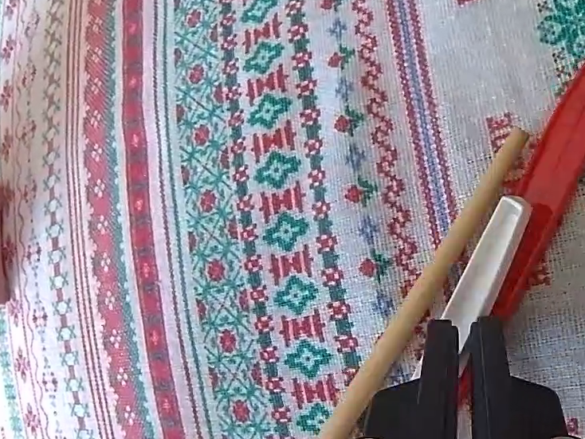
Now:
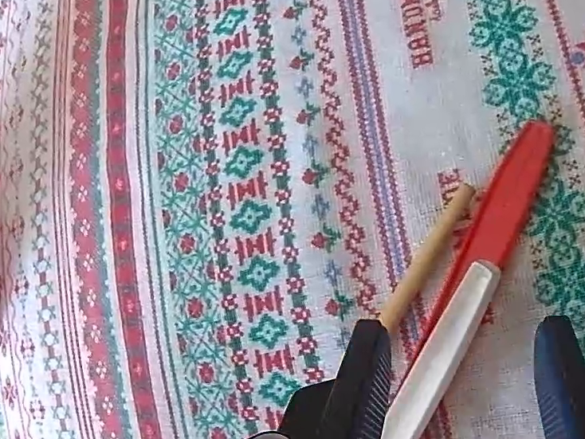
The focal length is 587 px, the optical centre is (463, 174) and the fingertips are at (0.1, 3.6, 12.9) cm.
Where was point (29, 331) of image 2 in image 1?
[42, 300]
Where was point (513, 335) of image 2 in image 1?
[571, 298]
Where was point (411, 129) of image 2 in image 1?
[456, 70]
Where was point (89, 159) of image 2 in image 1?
[104, 116]
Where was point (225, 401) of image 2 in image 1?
[247, 372]
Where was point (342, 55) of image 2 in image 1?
out of view
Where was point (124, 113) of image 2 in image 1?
[141, 65]
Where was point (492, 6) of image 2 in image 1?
out of view
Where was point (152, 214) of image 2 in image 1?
[170, 171]
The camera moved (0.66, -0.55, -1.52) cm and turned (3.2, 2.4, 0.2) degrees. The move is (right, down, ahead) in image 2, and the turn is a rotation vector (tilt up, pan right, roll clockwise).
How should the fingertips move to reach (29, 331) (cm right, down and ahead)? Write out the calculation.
Match in image 1: (42, 300)
Lens distortion: too large to triangulate
Estimated depth ≈ 21.9 cm
Right of the camera ≈ -21.0 cm
Down from the camera ≈ 7.6 cm
Offset = (right, down, depth) − fingertips = (-21.0, 7.6, 21.9) − (0.1, 3.6, 12.9) = (-21.1, 4.0, 9.0) cm
Between the fingers? no
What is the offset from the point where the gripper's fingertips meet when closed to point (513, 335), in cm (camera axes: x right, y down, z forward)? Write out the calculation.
Match in image 1: (571, 298)
Lens distortion: small
Without the rotation = (571, 298) rotated by (-3.2, -2.4, -0.2) degrees = (548, 331)
Disparity in x = 548 − 513 = 35 px
Pixels from centre = 548 − 463 = 85 px
Depth = (focal length × move right − pixels from centre × move ahead) ÷ disparity = (587 × 0.66 − 85 × (-1.52)) ÷ 35 = (387.42 − (-129.2)) ÷ 35 = 516.62 ÷ 35 = 14.8 cm
Right of the camera ≈ 1.3 cm
Down from the camera ≈ 4.2 cm
Offset = (right, down, depth) − fingertips = (1.3, 4.2, 14.8) − (0.1, 3.6, 12.9) = (1.2, 0.6, 1.9) cm
Between the fingers? no
